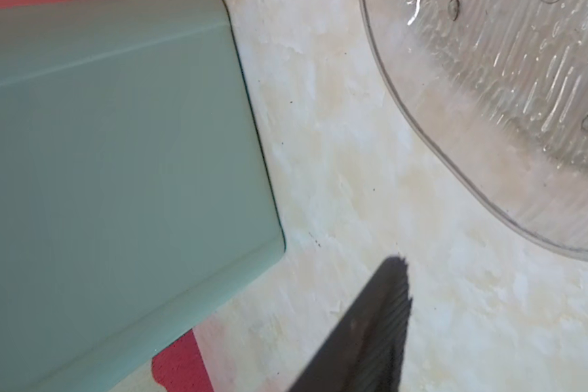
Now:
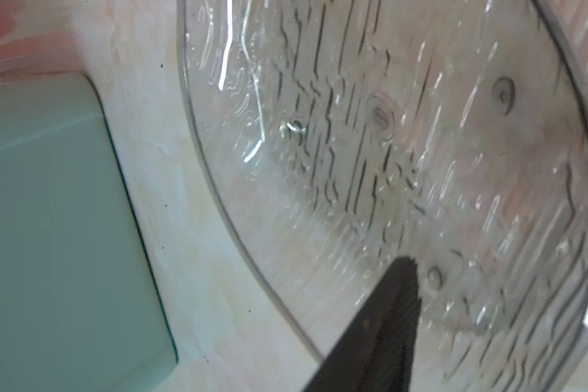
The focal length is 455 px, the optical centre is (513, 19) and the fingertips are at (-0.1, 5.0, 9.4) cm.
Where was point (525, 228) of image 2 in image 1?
out of view
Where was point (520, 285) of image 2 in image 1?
out of view
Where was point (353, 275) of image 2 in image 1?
[500, 133]
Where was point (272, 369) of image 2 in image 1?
[393, 241]
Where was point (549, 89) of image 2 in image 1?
out of view
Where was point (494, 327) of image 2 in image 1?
out of view
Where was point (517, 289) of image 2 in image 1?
out of view
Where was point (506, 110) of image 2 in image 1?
out of view
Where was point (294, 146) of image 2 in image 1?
[447, 23]
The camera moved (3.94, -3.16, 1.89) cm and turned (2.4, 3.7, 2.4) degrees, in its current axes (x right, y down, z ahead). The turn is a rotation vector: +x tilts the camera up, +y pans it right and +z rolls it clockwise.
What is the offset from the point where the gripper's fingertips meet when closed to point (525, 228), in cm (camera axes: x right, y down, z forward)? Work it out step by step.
In image 1: out of view, so can't triangulate
Estimated depth ≈ 10.9 cm
Right of the camera ≈ 0.3 cm
Down from the camera ≈ 4.7 cm
From the fingertips = (right, down, depth) - fingertips = (0.3, 4.7, 10.9) - (-0.1, 5.0, 9.4) = (0.4, -0.3, 1.5) cm
Between the fingers? maybe
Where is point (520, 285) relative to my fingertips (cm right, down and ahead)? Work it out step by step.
In image 1: out of view, so can't triangulate
Estimated depth ≈ 11.4 cm
Right of the camera ≈ 0.2 cm
Down from the camera ≈ 6.3 cm
From the fingertips = (right, down, depth) - fingertips = (0.2, 6.3, 11.4) - (-0.1, 5.0, 9.4) = (0.3, 1.3, 2.0) cm
Between the fingers? no
